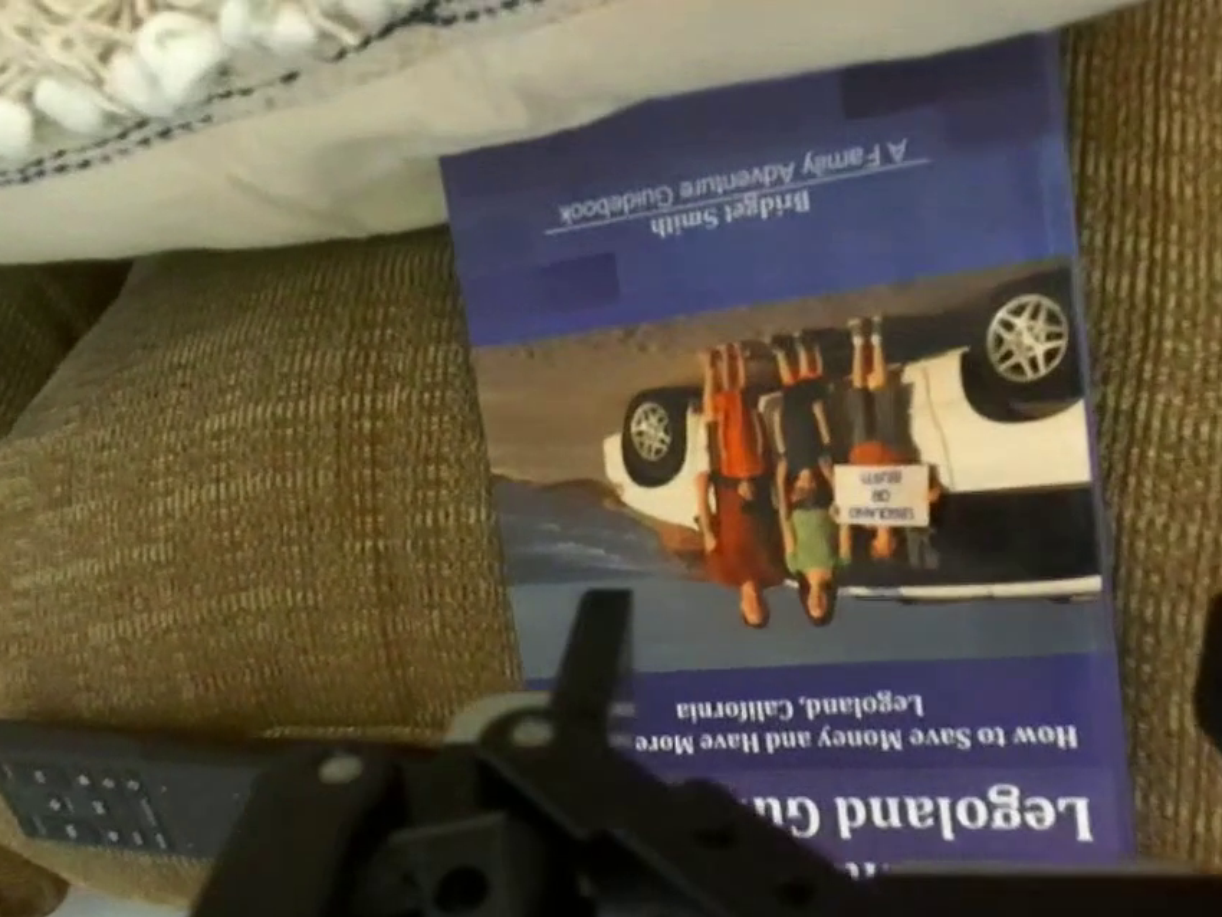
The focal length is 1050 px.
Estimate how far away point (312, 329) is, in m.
0.326
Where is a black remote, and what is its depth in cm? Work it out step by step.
Pixel: (105, 796)
Endpoints: (130, 851), (140, 734)
Size in the image = √((140 - 130)² + (851 - 734)²) = 117 px
Actual size ≈ 4.0 cm
Depth = focal length × actual size / size in the image = 1050 × 4.0 / 117 = 35.9 cm
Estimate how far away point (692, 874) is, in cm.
8.6
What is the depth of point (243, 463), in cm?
32.5
